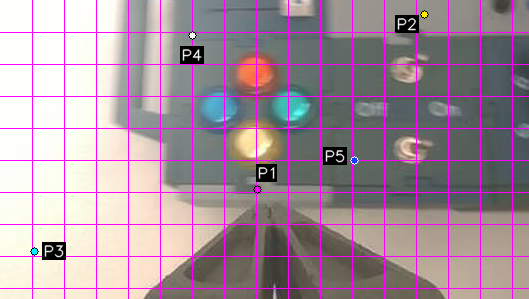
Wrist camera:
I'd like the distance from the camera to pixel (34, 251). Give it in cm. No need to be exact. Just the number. 41
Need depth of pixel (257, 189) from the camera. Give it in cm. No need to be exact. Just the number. 33
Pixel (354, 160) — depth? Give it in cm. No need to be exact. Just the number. 33
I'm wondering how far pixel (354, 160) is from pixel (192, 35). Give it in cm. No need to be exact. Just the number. 14
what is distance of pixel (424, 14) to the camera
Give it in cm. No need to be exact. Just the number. 35
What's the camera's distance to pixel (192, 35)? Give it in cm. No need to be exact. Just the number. 35
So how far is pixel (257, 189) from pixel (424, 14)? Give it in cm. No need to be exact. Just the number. 16
